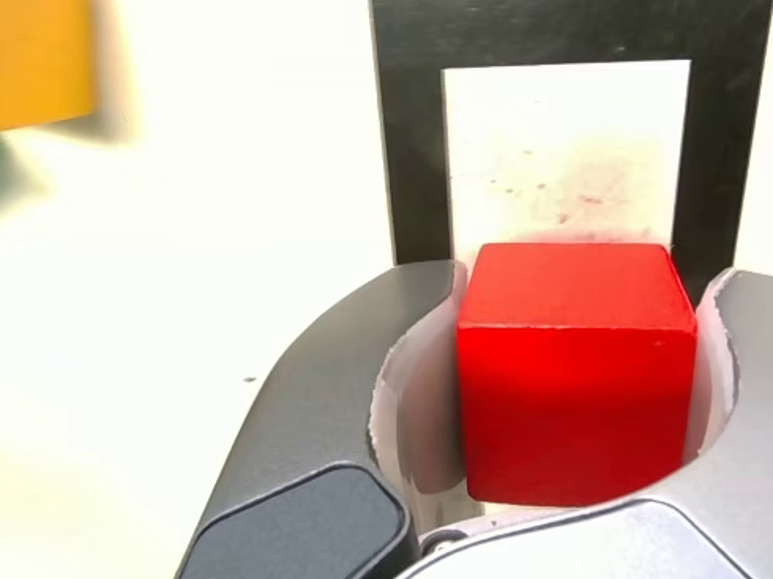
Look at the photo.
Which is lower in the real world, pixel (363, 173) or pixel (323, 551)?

Pixel (363, 173)

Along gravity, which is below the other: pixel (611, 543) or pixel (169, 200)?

Pixel (169, 200)

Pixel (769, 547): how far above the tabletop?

~0.126 meters

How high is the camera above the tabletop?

~0.169 meters

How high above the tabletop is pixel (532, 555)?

~0.127 meters

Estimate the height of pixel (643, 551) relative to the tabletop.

~0.126 meters

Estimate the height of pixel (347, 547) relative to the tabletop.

~0.122 meters

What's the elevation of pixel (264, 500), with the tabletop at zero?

~0.116 meters

